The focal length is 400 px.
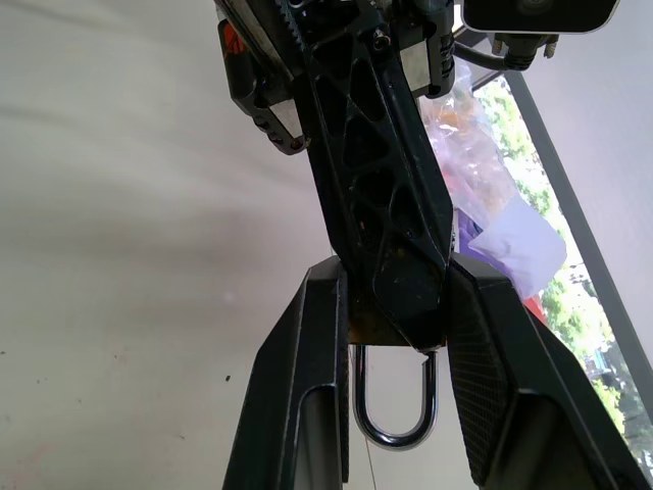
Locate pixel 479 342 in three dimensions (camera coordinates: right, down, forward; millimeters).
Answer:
(26, 17, 67)

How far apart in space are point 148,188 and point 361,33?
0.188m

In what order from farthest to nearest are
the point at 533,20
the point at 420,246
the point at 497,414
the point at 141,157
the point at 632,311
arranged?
the point at 632,311
the point at 141,157
the point at 533,20
the point at 420,246
the point at 497,414

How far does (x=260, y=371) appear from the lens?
0.064m

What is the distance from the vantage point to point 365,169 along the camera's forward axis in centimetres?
9.0

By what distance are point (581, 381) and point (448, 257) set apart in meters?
0.033

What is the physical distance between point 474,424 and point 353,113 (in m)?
0.068

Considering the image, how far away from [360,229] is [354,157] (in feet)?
0.057

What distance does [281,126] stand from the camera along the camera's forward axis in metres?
0.143

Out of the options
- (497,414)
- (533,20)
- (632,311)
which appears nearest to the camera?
(497,414)

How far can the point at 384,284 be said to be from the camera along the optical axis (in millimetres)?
85

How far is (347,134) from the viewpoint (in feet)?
0.307

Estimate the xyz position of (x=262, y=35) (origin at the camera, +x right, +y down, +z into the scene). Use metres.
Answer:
(-0.016, -0.055, 0.107)

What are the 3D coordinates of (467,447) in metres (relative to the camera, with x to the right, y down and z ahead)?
(0.027, 0.038, 0.074)

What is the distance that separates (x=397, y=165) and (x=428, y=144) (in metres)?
0.010

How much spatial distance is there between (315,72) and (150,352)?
0.162 metres

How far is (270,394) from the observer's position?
6.0 centimetres

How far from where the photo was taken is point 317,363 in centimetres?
6.3

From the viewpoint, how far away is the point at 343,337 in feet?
0.221

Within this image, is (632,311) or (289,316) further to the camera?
(632,311)

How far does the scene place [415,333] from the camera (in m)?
0.083

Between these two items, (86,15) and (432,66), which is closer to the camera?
(432,66)

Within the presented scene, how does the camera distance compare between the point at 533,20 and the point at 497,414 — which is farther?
the point at 533,20
